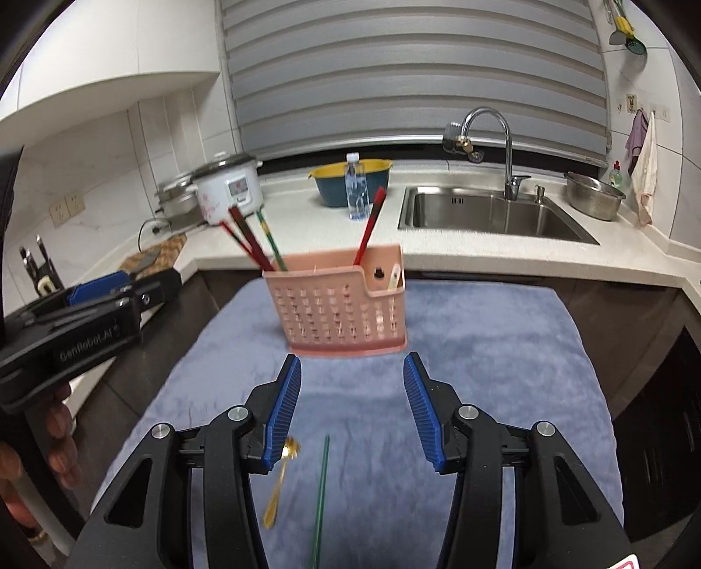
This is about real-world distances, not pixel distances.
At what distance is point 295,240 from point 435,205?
1.835ft

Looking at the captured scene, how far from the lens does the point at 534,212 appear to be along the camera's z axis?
798mm

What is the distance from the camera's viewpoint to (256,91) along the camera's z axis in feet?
2.922

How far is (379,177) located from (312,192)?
0.380 m

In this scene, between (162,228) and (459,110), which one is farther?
(162,228)

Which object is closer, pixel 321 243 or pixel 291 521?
pixel 291 521

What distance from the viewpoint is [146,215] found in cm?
98.2

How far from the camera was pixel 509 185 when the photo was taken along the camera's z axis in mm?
787

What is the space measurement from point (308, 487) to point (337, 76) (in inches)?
47.86

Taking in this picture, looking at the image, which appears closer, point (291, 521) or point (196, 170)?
point (291, 521)

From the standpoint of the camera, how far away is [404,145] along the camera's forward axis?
983 millimetres

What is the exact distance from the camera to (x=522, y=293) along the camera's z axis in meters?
0.454

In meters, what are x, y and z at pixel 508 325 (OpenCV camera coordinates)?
(0.255, 0.052, 0.391)

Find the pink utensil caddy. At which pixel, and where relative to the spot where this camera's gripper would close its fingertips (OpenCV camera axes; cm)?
(342,311), offset (-1.4, -1.4, 22.9)

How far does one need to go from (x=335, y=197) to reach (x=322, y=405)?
25.40 inches

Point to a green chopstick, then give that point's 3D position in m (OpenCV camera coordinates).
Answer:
[320,496], at (-0.034, 0.217, 0.229)

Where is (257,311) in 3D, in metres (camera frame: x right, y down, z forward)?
(-0.194, 0.035, 0.531)

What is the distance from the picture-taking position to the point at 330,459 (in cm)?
26.9

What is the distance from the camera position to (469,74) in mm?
698
